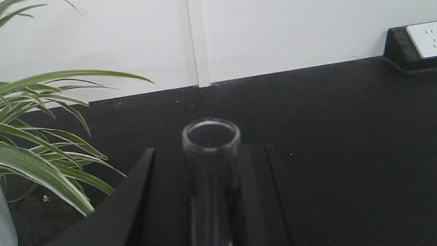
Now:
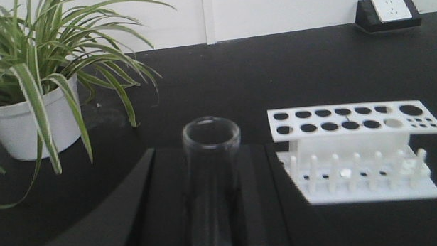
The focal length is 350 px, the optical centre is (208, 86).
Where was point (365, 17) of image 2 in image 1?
[400, 51]
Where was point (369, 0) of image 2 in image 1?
[404, 28]
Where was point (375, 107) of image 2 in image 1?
out of view
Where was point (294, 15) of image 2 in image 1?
[309, 48]
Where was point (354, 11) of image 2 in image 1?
[383, 41]
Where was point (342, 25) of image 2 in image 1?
[368, 58]
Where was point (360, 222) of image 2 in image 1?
out of view
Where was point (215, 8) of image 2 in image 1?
[208, 42]
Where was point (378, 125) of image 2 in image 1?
out of view
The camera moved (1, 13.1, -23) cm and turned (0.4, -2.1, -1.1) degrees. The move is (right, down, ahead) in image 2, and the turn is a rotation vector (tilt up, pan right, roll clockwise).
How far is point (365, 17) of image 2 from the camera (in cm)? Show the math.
In image 1: (400, 51)
Lens distortion: small
Corrected for the turn = (400, 51) rotated by (-0.4, 2.1, 1.1) degrees = (418, 57)
Parallax in x = 418 - 365 = 53 px
Pixels from centre = 418 - 208 = 210 px
Depth = (focal length * move right - pixels from centre * move ahead) / parallax = (350 * 1 - 210 * (-23)) / 53 = (350 - (-4830)) / 53 = 5180 / 53 = 97.7 cm
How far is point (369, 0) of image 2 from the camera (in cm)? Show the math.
In image 1: (404, 28)
Lens distortion: small
Corrected for the turn = (404, 28) rotated by (-0.4, 2.1, 1.1) degrees = (422, 33)
Parallax in x = 422 - 369 = 53 px
Pixels from centre = 422 - 208 = 214 px
Depth = (focal length * move right - pixels from centre * move ahead) / parallax = (350 * 1 - 214 * (-23)) / 53 = (350 - (-4922)) / 53 = 5272 / 53 = 99.5 cm
